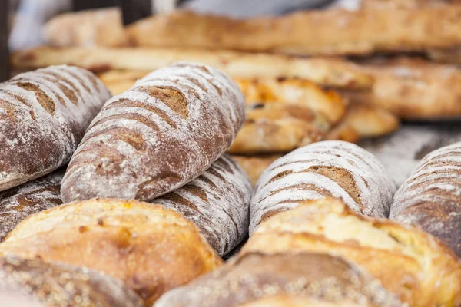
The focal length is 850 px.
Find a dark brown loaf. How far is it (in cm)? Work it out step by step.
Pixel: (157, 134)
Endpoints: (61, 194), (237, 87)
Size in pixels = sqrt((237 - 61)**2 + (194 - 87)**2) = 206 px
Actual size ~ 20.1 cm
Depth = focal length * actual size / size in pixels = 850 * 20.1 / 206 = 82.9 cm
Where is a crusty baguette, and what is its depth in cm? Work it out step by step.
Pixel: (202, 56)
Endpoints: (11, 56), (371, 80)
Size in pixels = sqrt((371 - 11)**2 + (80 - 56)**2) = 361 px
Actual size ~ 59.0 cm
Depth = focal length * actual size / size in pixels = 850 * 59.0 / 361 = 138.9 cm
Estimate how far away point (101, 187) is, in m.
0.785
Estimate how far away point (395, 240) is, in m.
0.716
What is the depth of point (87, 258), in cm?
71.5
